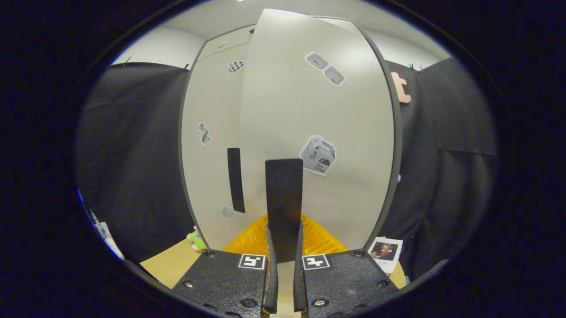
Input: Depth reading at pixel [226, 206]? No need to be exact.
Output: 32 centimetres
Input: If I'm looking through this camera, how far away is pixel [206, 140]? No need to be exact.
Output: 30 centimetres
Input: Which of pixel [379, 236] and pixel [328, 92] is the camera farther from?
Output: pixel [379, 236]
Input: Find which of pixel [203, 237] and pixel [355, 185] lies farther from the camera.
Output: pixel [203, 237]
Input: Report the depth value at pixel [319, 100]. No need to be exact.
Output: 20 centimetres
